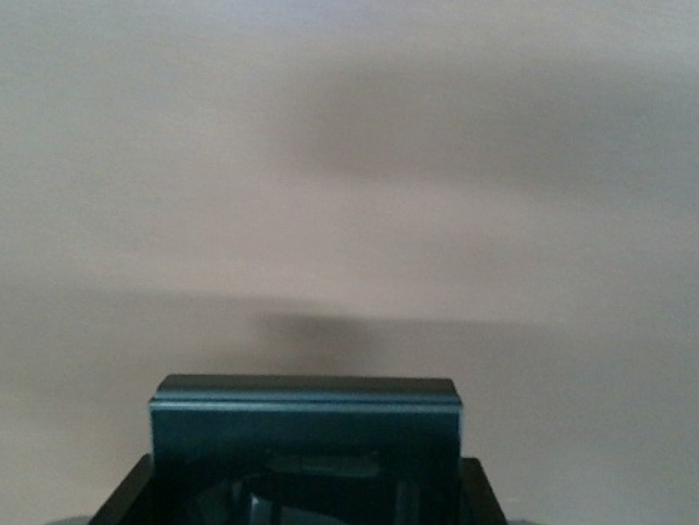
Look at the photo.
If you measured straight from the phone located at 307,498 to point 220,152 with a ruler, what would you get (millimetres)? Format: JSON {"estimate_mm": 104}
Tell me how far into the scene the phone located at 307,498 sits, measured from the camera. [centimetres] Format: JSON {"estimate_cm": 13.9}
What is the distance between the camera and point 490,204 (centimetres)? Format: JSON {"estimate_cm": 18.1}
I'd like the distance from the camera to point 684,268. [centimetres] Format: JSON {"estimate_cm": 18.6}
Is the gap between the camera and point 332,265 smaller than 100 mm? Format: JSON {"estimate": false}
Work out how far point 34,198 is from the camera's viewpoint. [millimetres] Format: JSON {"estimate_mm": 186}
